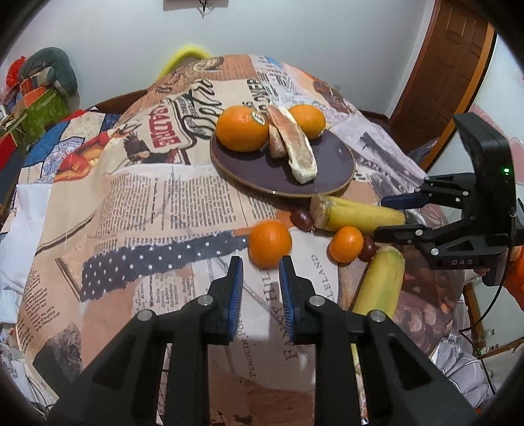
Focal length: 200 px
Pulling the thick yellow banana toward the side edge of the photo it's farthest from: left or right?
Left.
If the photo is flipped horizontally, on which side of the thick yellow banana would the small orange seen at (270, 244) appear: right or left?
Right.
